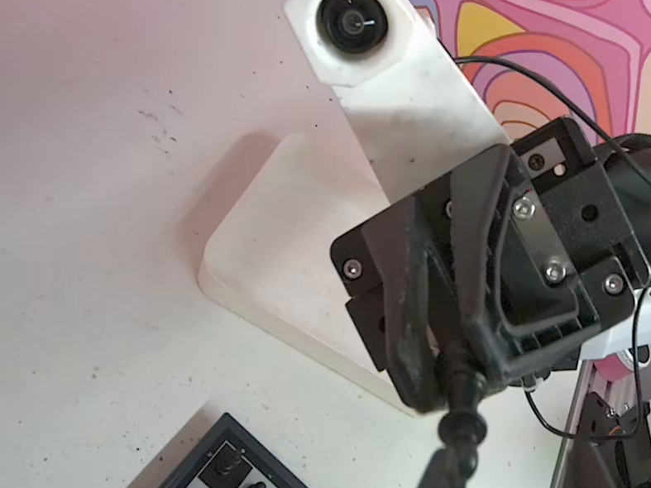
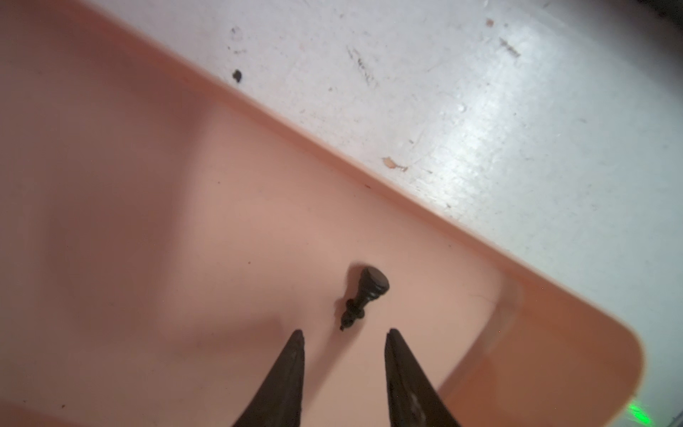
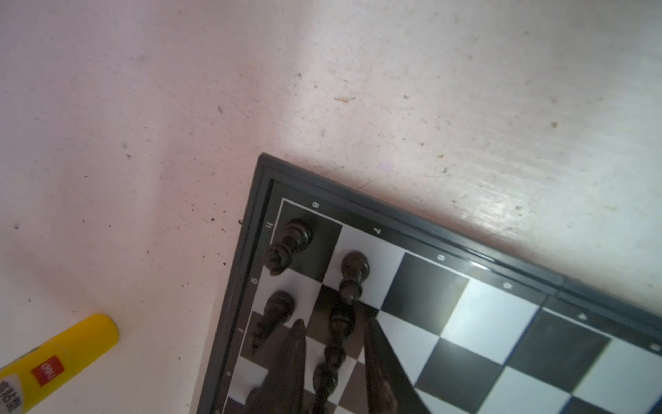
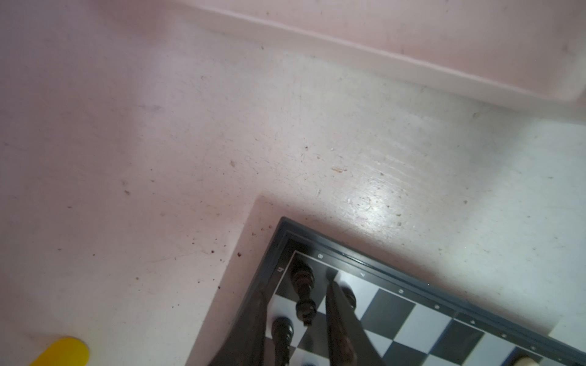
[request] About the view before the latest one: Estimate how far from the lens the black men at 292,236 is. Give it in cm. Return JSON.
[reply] {"result_cm": 9.6}
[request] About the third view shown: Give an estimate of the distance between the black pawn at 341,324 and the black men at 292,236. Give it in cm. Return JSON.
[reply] {"result_cm": 4.2}
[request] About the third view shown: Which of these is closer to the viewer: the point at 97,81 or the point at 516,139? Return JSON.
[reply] {"result": "point at 516,139"}
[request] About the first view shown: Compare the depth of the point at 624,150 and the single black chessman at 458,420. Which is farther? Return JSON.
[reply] {"result": "point at 624,150"}
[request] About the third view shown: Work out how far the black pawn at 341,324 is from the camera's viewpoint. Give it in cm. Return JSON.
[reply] {"result_cm": 10.1}
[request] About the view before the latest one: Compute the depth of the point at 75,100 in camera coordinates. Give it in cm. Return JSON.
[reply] {"result_cm": 12.9}
